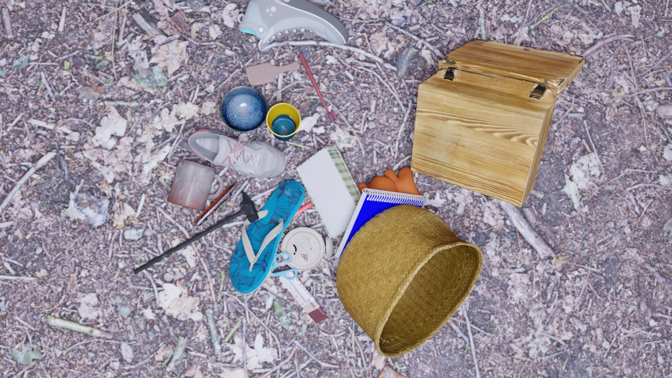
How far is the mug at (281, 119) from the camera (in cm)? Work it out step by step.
Edges: (283, 102), (283, 140)
Actual span across the view ~ 9.1 cm
Span in pixels = 140 - 102 = 38 px
Focal length ~ 480 px
Depth = focal length * actual span / span in pixels = 480 * 9.1 / 38 = 114.9 cm
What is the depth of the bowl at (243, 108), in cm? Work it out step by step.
Edges: (219, 109), (267, 109)
Actual span across the view ~ 11.7 cm
Span in pixels = 267 - 219 = 48 px
Depth = focal length * actual span / span in pixels = 480 * 11.7 / 48 = 117.0 cm
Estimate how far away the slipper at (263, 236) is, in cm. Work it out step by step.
Edges: (289, 179), (238, 291)
Actual span across the view ~ 29.2 cm
Span in pixels = sqrt((289 - 238)**2 + (291 - 179)**2) = 123 px
Depth = focal length * actual span / span in pixels = 480 * 29.2 / 123 = 114.0 cm
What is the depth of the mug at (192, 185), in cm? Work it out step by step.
Edges: (174, 175), (223, 190)
Actual span across the view ~ 12.2 cm
Span in pixels = sqrt((223 - 174)**2 + (190 - 175)**2) = 51 px
Depth = focal length * actual span / span in pixels = 480 * 12.2 / 51 = 114.8 cm
